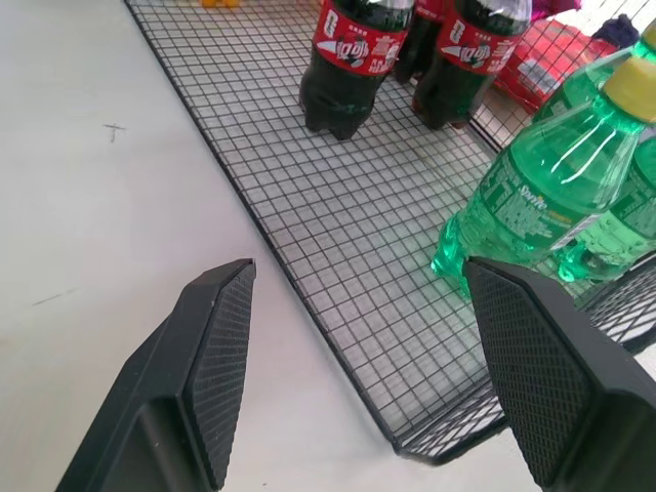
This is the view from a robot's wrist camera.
Prompt: Let me know whether the spot at pixel 246,110 is farther from the camera than 7 in. (Y/N)
Response: Y

Prompt: Is the spot at pixel 509,306 out past 6 in from the camera? (Y/N)
Response: N

Prompt: camera distance: the spot at pixel 550,205 less than the spot at pixel 644,149? (Y/N)
Response: Y

Prompt: how far is it the spot at pixel 644,149 to the spot at pixel 146,37
Roughly is fine.
Response: around 16 in

Prompt: Please estimate how far the spot at pixel 550,205 lies from the spot at pixel 509,306. Roughly is fine.
Response: around 6 in

Prompt: Where along the depth axis is the spot at pixel 142,202, counting from the camera? Roughly is fine.
Response: around 10 in

Prompt: Depth reading at the spot at pixel 237,213? Roughly is fine.
Response: around 11 in

